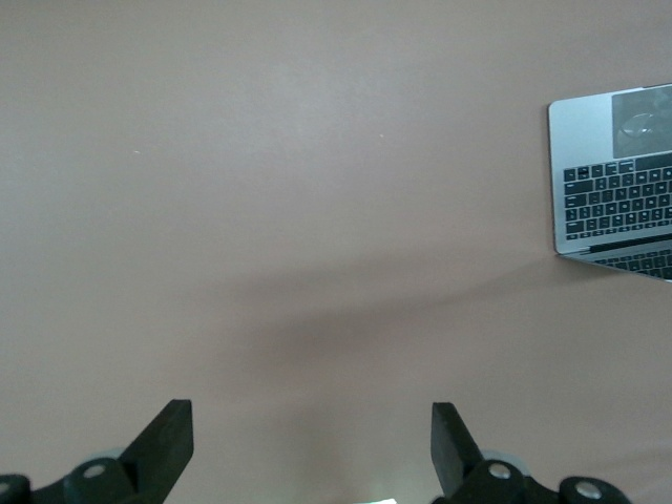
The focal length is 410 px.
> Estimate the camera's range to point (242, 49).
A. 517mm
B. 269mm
A.
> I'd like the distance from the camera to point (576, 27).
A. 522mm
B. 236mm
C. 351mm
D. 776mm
A.
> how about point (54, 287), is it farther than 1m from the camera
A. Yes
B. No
B.
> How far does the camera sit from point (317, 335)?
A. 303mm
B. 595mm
B.
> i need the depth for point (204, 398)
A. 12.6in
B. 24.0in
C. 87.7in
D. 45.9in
B.
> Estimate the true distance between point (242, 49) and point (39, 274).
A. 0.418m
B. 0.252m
A.
